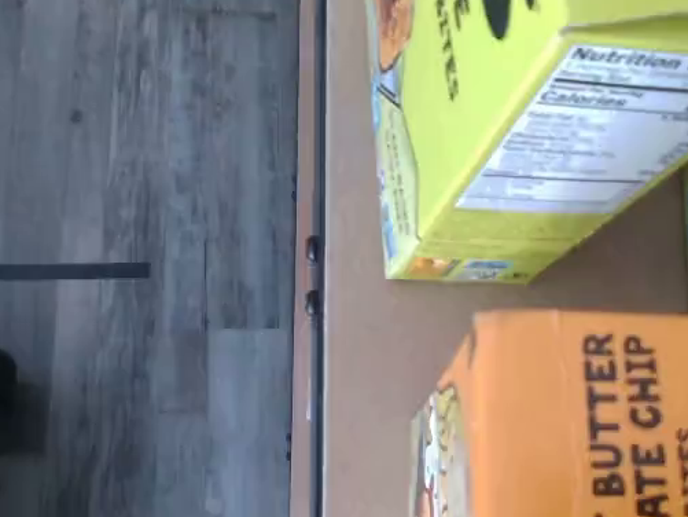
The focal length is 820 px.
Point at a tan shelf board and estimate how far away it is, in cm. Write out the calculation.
Position in the image: (356, 374)
Edge pixels: (326, 290), (687, 291)
Apparent size = √((687 − 326)² + (291 − 290)²) = 361 px
True size ≈ 12.6 cm
Depth = focal length × true size / apparent size = 820 × 12.6 / 361 = 28.6 cm
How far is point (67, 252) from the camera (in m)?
0.98
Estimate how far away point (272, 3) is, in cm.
108.9
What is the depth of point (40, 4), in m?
1.05
